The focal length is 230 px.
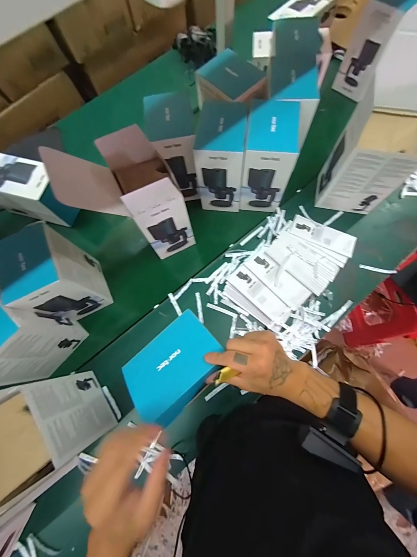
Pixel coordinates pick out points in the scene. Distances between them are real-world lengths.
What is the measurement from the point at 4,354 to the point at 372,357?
1572 mm

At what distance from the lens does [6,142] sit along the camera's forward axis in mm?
900

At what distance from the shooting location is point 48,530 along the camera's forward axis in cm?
51.9

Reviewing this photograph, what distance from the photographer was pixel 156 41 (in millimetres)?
947

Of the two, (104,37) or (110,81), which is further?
(110,81)

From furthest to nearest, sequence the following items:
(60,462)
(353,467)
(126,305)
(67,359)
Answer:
1. (126,305)
2. (67,359)
3. (60,462)
4. (353,467)

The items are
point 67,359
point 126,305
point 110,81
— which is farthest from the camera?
point 110,81

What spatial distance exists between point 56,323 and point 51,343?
4.7 cm

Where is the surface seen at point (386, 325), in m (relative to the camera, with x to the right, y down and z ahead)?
(0.788, 0.209, 1.017)

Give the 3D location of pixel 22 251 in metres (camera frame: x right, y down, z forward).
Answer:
(-0.385, -0.056, 0.475)

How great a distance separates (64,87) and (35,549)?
4.525 ft

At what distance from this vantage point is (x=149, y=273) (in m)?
0.75

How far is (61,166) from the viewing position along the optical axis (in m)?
0.42

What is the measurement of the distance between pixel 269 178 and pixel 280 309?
334 millimetres

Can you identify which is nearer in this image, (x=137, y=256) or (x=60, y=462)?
(x=60, y=462)

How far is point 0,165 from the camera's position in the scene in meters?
0.65

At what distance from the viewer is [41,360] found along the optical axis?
54.2cm

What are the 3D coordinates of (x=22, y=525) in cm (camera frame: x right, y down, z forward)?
(-41.6, 55.2, 51.3)

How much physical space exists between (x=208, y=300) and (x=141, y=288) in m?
0.24

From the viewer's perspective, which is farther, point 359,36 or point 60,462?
point 359,36

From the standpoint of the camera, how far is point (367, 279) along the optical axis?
2.017 feet

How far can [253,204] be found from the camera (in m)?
0.69

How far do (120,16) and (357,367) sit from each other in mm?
1462
